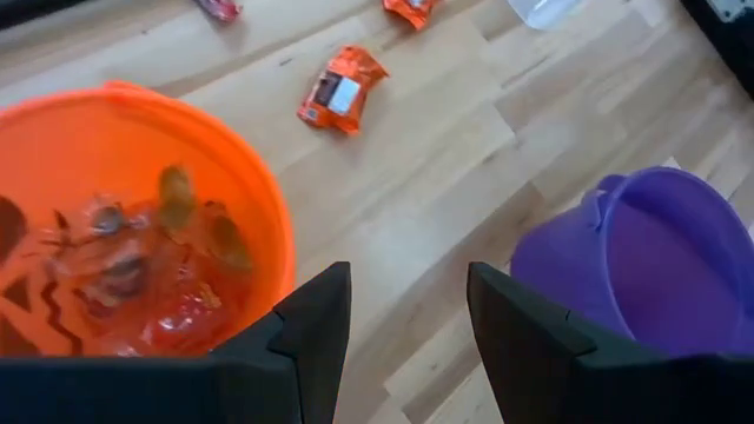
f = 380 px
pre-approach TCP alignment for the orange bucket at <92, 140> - left 15.1 centimetres; up 2.7 centimetres
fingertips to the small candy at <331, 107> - 22.2 centimetres
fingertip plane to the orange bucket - 8.9 centimetres
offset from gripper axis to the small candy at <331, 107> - left 4.8 centimetres; up 3.2 centimetres
